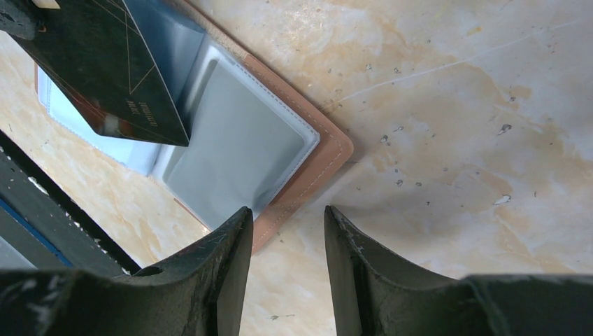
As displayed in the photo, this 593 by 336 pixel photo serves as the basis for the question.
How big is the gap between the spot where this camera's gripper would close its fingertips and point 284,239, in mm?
28

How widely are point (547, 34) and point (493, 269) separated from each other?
97mm

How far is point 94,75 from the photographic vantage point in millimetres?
121

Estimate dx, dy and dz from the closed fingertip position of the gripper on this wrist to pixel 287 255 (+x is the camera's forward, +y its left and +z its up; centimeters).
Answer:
(2.7, 0.1, -2.9)

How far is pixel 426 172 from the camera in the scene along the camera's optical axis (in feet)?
0.405

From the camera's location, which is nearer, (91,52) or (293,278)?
(91,52)

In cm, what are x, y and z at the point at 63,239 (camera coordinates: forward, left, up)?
(25.8, 20.2, -5.9)

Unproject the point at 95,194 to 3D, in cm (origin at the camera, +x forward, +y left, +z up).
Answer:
(21.3, 14.3, -1.8)

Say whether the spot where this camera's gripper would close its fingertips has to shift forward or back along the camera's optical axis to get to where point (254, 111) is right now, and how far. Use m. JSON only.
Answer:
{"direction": "back", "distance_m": 0.023}

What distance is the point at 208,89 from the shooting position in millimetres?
131

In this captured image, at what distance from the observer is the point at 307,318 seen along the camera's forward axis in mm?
199

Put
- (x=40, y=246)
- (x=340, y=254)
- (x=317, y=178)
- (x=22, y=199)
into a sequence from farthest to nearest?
1. (x=40, y=246)
2. (x=22, y=199)
3. (x=317, y=178)
4. (x=340, y=254)

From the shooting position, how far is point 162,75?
0.130 metres

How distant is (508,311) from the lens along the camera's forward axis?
0.031m

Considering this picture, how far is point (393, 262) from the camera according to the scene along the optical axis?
8.1 centimetres

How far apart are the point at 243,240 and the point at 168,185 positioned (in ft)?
0.253

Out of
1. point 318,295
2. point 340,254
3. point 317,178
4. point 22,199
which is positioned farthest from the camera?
point 22,199

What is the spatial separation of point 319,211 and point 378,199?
31 millimetres

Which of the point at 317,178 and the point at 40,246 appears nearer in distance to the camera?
the point at 317,178

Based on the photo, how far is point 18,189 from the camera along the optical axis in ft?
0.797

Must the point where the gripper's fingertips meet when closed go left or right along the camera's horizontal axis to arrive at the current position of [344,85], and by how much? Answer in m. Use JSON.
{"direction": "right", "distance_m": 0.022}

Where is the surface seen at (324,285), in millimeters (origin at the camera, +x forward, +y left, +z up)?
(178, -16, -68)

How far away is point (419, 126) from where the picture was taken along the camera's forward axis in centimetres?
11.6

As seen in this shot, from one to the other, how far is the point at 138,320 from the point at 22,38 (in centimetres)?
11.8

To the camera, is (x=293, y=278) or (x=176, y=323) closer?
(x=176, y=323)

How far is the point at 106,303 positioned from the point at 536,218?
14.3 centimetres

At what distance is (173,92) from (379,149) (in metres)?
0.094
